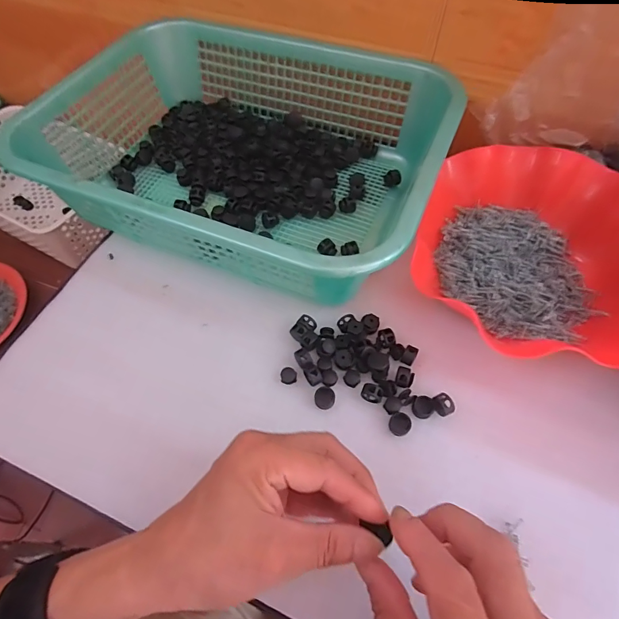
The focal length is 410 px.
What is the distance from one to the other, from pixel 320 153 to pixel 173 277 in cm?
22.4

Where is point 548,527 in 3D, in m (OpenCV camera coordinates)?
(0.166, 0.152, 0.286)

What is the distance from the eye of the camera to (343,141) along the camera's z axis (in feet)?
1.64

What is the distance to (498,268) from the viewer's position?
1.244ft

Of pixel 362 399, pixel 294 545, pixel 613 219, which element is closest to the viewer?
pixel 294 545

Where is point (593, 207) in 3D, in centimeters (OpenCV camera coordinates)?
(27.0, -9.7, 39.7)

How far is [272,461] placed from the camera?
210mm

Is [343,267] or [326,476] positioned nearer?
[326,476]

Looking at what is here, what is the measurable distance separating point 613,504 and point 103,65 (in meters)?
0.62

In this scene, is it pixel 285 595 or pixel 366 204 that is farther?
pixel 366 204

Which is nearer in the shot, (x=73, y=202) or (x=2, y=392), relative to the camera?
(x=2, y=392)

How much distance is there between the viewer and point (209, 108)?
1.767ft

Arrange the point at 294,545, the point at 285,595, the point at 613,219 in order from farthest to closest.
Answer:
1. the point at 613,219
2. the point at 285,595
3. the point at 294,545

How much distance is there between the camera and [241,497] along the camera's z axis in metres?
0.20

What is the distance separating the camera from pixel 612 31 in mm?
328

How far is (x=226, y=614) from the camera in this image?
399 mm

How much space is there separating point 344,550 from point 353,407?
12.9 cm

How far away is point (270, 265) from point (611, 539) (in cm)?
31.4

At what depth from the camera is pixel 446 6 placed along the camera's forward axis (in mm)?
394

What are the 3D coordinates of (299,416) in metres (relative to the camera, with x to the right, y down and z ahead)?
(-0.008, 0.087, 0.330)

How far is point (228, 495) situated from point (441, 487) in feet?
0.57

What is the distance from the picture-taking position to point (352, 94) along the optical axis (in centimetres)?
47.7

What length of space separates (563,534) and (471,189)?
1.012 ft
